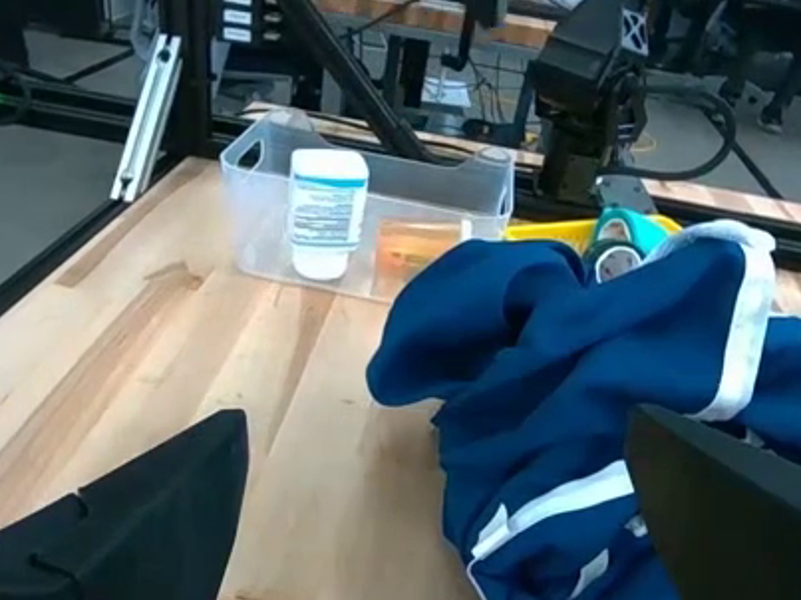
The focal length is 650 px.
Query: Is the bottle thinner than 8 centimeters across? Yes or no?
Result: yes
Query: The blue garment @ (539, 346) is the target. Does the bottle need to go farther from the camera or closer to it to reach it? Answer with one word.
Result: closer
Query: In the photo, is the blue garment @ (539, 346) right or left of the bottle?
Result: right
